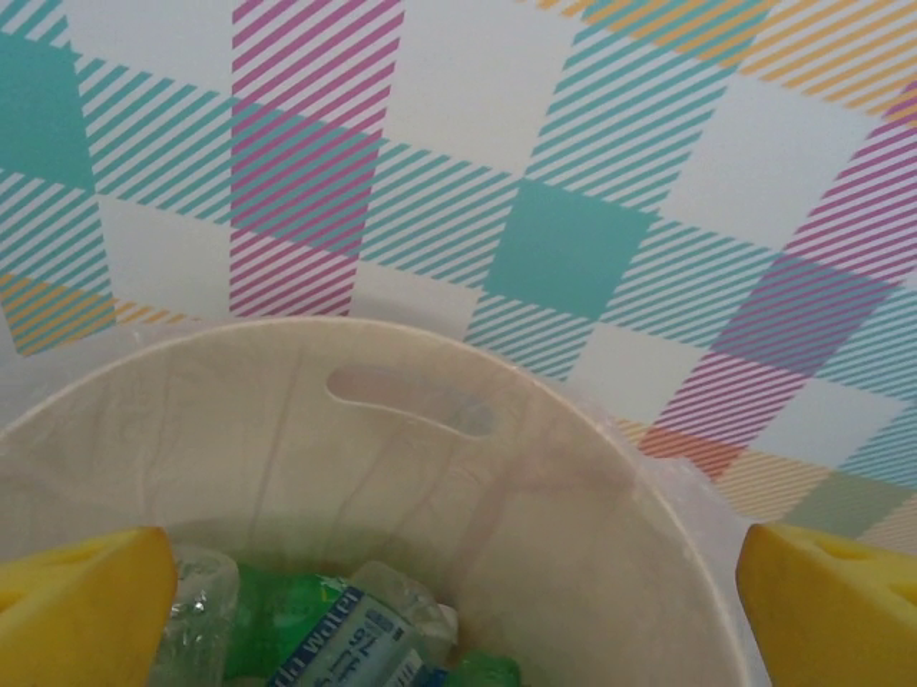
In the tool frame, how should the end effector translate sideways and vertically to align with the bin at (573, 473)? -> 57mm right, 97mm down
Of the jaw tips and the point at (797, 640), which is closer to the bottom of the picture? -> the point at (797, 640)
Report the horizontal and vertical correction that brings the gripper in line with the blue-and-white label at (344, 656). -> 53mm left, 189mm down
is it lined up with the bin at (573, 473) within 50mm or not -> nope
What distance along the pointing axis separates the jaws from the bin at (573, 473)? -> 142mm
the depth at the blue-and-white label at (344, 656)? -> 278mm
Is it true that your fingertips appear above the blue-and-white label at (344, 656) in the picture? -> yep
